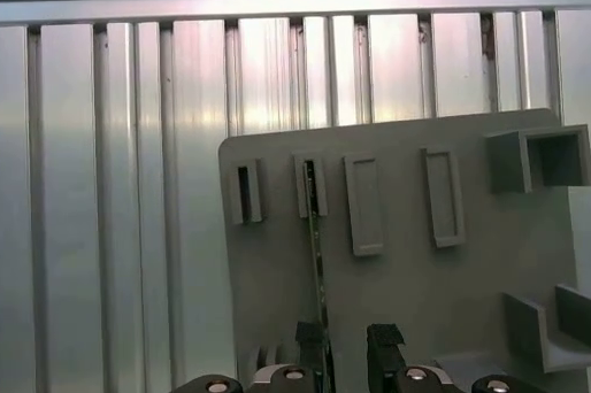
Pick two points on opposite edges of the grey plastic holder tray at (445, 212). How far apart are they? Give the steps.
Actual span ≈ 20.4 cm
Opposite edges: (232, 290), (572, 259)
Apparent span = √((572 − 232)² + (290 − 259)²) = 341 px
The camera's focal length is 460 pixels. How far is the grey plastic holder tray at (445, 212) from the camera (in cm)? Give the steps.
Depth = focal length × actual span / apparent span = 460 × 20.4 / 341 = 27.5 cm
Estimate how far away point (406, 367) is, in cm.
11.8
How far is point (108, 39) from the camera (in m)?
0.275
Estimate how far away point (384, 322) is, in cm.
26.6
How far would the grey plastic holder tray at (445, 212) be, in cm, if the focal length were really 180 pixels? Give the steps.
Depth = focal length × actual span / apparent span = 180 × 20.4 / 341 = 10.8 cm
